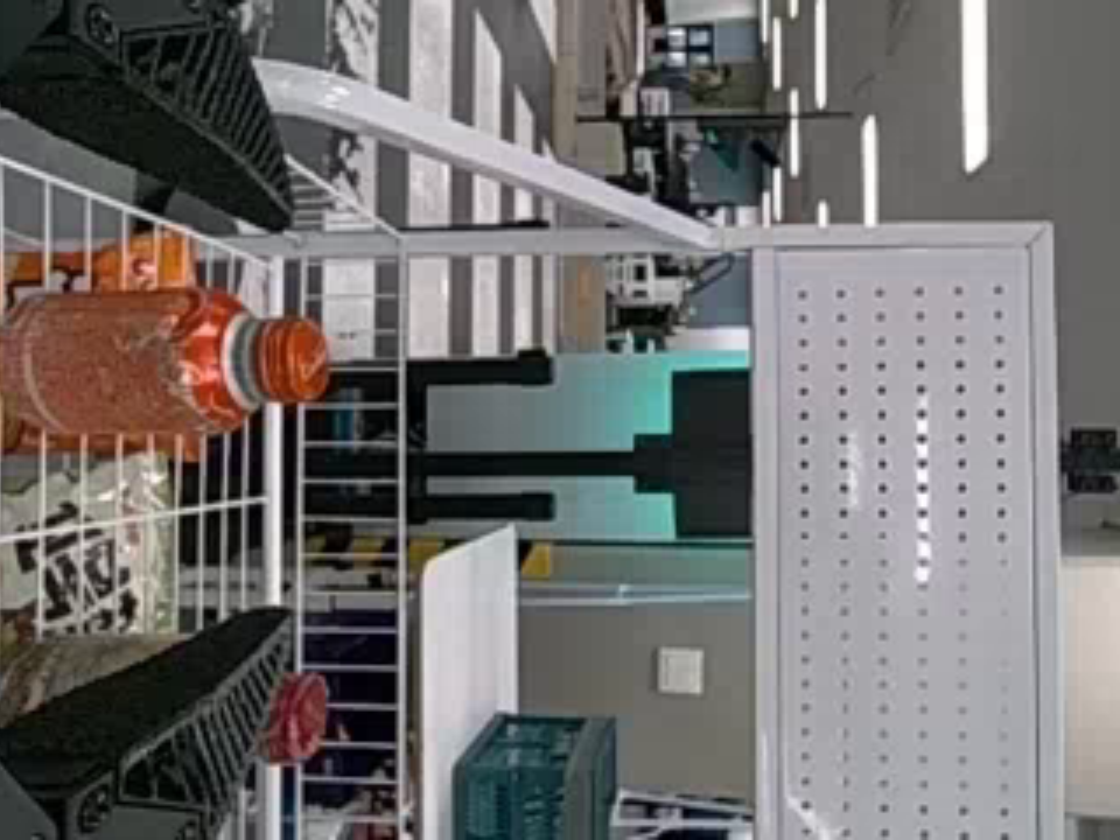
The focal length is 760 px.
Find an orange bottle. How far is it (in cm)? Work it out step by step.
Position in the image: (120, 362)
Edges: (161, 292), (161, 432)
Size in the image = 432 − 292 = 140 px
Physical size ≈ 6.0 cm
Depth = focal length × physical size / size in the image = 760 × 6.0 / 140 = 32.6 cm
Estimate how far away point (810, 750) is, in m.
0.493
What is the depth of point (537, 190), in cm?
39.4
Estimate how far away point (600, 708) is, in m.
2.169
